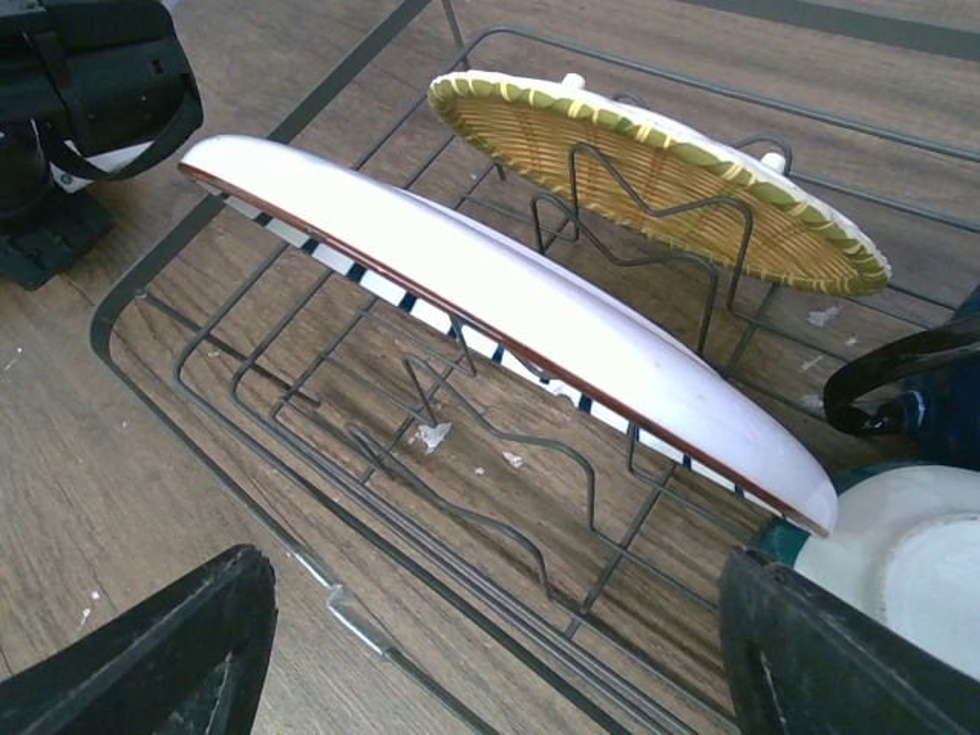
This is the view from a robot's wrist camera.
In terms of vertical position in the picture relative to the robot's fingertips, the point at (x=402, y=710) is further down.
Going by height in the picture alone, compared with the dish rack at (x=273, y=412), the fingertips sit lower.
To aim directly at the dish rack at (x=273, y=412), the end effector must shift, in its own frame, down.
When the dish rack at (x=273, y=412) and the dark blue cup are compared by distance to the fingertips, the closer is the dark blue cup.
